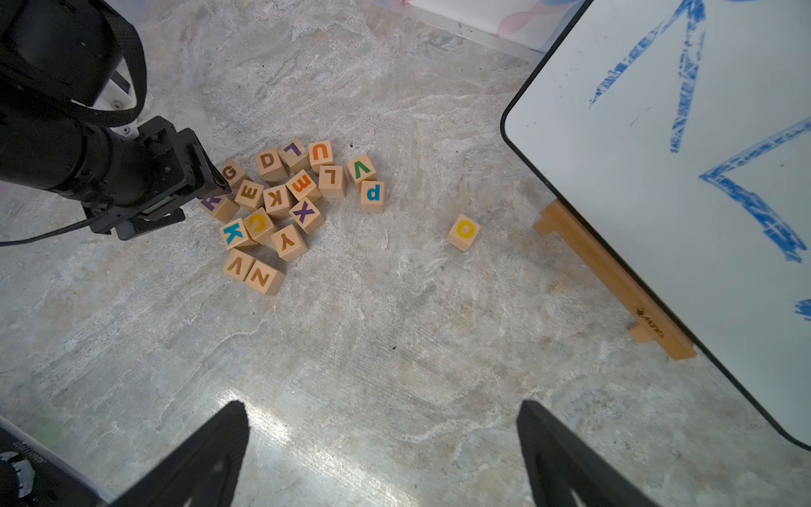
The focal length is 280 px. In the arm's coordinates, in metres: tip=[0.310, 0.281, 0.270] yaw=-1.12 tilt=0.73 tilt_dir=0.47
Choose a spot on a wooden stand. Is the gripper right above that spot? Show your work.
Wooden stand: pixel (615, 281)
Going straight down, the gripper lands at: (393, 358)
Gap right in the image ≈ 0.236 m
Gap up in the image ≈ 0.078 m
Image right, in the arm's axes = (cos(yaw), sin(yaw)) = (cos(-1.12), sin(-1.12)) = (0.436, -0.900)
Image up, in the arm's axes = (-sin(yaw), cos(yaw)) = (0.900, 0.436)
Move = gap right * image right + gap up * image up = 0.236 * (0.436, -0.900) + 0.078 * (0.900, 0.436) = (0.173, -0.178) m
New position = tip + move = (0.310, 0.281) + (0.173, -0.178) = (0.483, 0.103) m
Length of the move = sqrt(0.173^2 + (-0.178)^2) = 0.248 m
Lined up (within 0.02 m)? 0.248 >= 0.02, so no
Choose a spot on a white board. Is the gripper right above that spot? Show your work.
White board: pixel (658, 175)
Going straight down, the gripper lands at: (393, 358)
Gap right in the image ≈ 0.240 m
Gap up in the image ≈ 0.156 m
Image right, in the arm's axes = (cos(yaw), sin(yaw)) = (cos(-1.12), sin(-1.12)) = (0.436, -0.900)
Image up, in the arm's axes = (-sin(yaw), cos(yaw)) = (0.900, 0.436)
Move = gap right * image right + gap up * image up = 0.240 * (0.436, -0.900) + 0.156 * (0.900, 0.436) = (0.245, -0.148) m
New position = tip + move = (0.310, 0.281) + (0.245, -0.148) = (0.555, 0.133) m
Length of the move = sqrt(0.245^2 + (-0.148)^2) = 0.286 m
Lined up (within 0.02 m)? 0.286 >= 0.02, so no
